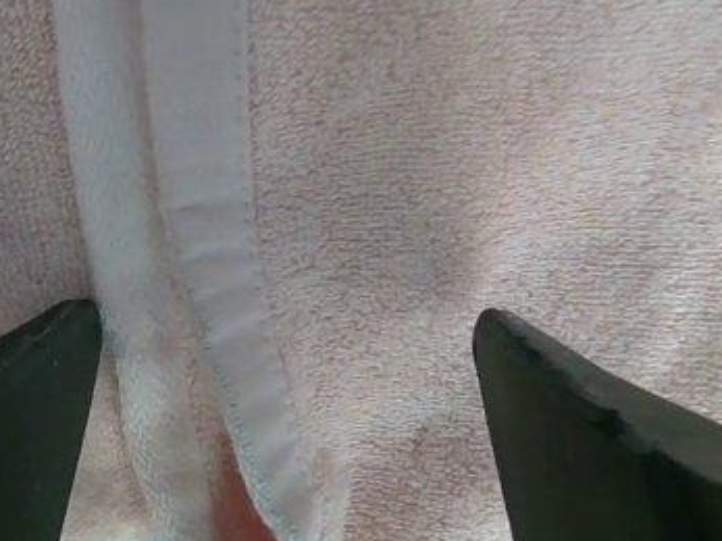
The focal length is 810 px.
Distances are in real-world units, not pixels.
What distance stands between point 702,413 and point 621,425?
3.83 inches

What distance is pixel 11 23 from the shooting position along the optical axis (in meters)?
0.119

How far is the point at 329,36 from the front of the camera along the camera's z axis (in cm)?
12.6

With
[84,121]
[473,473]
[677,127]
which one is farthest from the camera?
[473,473]

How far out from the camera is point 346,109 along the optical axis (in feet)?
0.432

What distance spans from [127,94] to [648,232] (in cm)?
10.1

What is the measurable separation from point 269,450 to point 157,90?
0.241 ft

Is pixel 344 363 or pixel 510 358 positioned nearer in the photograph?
pixel 510 358

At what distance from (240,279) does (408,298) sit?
0.032m

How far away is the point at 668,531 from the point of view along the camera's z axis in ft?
0.258

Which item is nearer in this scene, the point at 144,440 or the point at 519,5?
the point at 519,5

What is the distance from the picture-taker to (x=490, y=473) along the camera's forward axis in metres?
0.176

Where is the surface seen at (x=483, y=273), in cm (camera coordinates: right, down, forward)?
(2.3, 0.0, 15.5)

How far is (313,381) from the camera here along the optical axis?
0.156 metres

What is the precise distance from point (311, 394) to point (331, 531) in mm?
32

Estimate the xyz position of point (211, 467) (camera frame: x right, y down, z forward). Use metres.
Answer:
(-0.030, 0.038, 0.159)

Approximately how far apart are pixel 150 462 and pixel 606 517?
3.67 inches

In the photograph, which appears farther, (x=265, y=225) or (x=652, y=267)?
(x=652, y=267)

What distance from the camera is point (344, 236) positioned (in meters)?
0.143

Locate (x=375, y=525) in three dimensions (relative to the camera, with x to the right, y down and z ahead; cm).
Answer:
(0.3, 5.3, 17.3)

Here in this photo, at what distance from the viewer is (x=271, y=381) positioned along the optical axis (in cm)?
15.3

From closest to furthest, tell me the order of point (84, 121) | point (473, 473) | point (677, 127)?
1. point (84, 121)
2. point (677, 127)
3. point (473, 473)

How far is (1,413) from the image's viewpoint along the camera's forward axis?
99 mm
